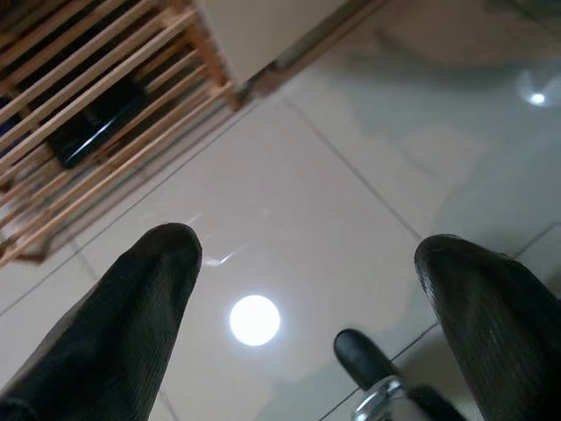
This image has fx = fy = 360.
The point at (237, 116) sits seventy-eight centimetres from the camera.
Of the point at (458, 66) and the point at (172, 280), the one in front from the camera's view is the point at (172, 280).
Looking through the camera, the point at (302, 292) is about sixty-seven centimetres away.
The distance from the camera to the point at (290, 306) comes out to sixty-seven centimetres.
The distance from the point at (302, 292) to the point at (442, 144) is forty-five centimetres.
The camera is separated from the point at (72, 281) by seventy-five centimetres.
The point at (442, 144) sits seventy-eight centimetres from the camera.
